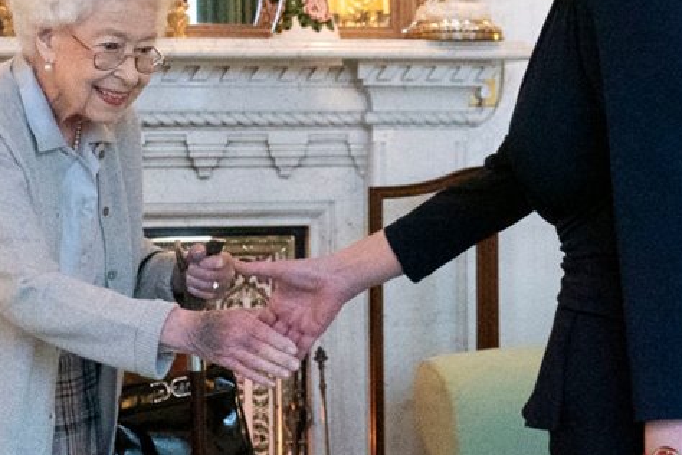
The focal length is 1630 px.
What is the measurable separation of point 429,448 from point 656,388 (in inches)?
87.6

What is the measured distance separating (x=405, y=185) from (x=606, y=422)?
273cm

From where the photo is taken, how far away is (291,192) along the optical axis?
4435 mm

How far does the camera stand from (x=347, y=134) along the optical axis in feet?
14.5

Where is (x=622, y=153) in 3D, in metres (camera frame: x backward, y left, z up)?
(-1.51, -0.26, 0.07)

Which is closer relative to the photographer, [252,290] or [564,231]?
[564,231]

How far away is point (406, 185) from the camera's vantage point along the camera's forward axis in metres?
4.28

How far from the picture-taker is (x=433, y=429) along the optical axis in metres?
3.65

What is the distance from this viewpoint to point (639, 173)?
1.51 metres

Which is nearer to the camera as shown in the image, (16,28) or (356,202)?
(16,28)

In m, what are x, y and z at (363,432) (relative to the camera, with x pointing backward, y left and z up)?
(-4.52, -0.06, -0.56)

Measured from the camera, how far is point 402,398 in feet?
14.7

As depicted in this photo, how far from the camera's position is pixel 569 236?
167 cm

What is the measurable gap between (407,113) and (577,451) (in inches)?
111

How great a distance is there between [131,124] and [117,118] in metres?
0.18

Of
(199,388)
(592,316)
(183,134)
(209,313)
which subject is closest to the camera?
(592,316)

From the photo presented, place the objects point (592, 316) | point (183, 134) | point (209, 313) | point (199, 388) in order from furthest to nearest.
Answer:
point (183, 134) > point (199, 388) > point (209, 313) > point (592, 316)

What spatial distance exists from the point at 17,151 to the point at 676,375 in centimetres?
115

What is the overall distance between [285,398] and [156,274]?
1.91m

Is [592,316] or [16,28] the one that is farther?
[16,28]

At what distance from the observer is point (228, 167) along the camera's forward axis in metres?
4.39

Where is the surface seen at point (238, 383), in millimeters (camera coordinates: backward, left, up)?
(-4259, 266, -404)

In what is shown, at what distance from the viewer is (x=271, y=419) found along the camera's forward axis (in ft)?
14.7
